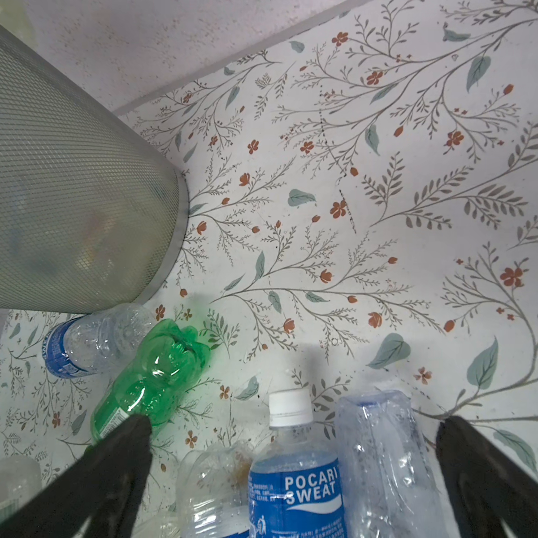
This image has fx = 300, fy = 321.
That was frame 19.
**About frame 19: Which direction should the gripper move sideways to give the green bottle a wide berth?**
right

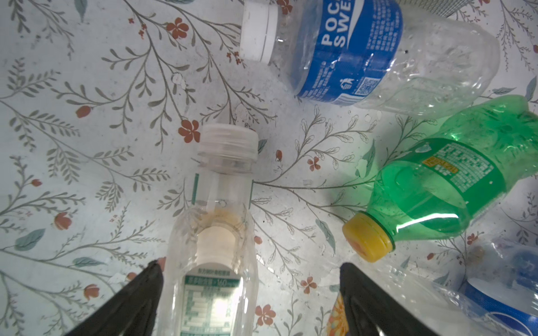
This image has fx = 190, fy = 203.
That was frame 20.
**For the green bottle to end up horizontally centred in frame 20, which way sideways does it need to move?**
left

